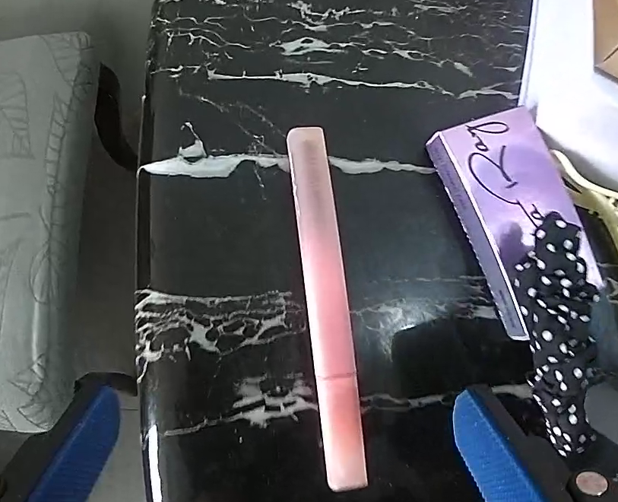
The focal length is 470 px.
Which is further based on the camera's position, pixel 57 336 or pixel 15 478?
pixel 57 336

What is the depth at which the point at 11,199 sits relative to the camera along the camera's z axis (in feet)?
1.42

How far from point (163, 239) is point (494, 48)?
0.19m

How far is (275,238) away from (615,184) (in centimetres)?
16.6

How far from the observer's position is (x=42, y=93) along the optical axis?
0.47 m

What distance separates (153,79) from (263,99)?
0.164ft

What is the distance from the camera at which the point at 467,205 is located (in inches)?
6.98

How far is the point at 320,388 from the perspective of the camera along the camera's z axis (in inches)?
6.16

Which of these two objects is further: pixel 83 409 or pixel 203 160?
pixel 203 160

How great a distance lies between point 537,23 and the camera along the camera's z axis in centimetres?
22.1

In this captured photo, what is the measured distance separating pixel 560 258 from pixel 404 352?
6.9cm

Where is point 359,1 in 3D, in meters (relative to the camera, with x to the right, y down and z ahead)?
(0.026, -0.123, 0.207)

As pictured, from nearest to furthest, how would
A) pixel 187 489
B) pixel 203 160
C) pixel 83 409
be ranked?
1. pixel 83 409
2. pixel 187 489
3. pixel 203 160

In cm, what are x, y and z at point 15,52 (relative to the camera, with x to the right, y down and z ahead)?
(-36.7, -25.4, 46.7)

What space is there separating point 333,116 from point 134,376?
0.77m

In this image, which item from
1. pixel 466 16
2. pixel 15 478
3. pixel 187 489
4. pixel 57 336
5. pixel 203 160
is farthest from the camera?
pixel 57 336

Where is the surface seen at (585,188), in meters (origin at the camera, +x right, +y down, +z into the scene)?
(0.127, -0.029, 0.186)

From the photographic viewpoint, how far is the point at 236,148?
0.593 feet

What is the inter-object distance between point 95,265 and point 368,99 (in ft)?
2.62

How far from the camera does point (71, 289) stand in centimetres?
46.3

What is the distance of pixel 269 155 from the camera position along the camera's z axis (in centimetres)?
18.2

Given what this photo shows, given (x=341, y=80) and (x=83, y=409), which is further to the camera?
(x=341, y=80)

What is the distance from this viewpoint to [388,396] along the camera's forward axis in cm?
16.9
